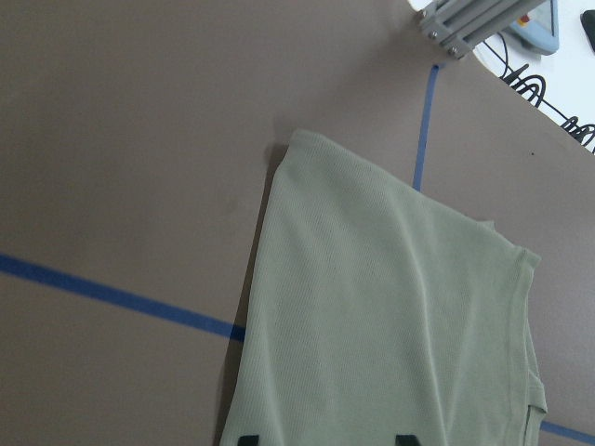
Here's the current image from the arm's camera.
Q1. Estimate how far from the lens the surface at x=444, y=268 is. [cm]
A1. About 42.1 cm.

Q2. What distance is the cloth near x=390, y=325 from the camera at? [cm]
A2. About 37.1 cm.

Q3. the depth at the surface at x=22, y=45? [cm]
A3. About 26.8 cm.

